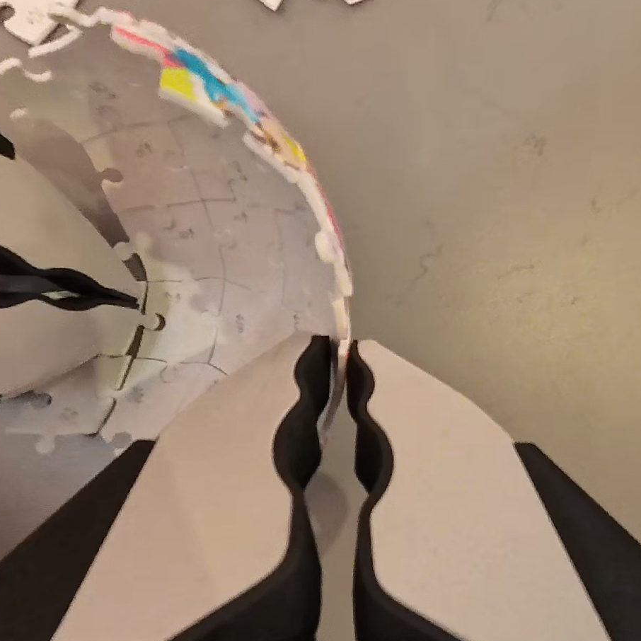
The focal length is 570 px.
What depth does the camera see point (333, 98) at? About 198 mm
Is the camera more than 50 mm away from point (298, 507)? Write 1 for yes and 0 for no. 1
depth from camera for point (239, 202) About 160 mm
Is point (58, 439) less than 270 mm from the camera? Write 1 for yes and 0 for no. 1
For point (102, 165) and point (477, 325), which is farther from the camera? Point (477, 325)
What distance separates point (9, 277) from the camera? About 177 mm
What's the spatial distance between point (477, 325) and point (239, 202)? About 90 mm
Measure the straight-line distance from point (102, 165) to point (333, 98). About 77 mm
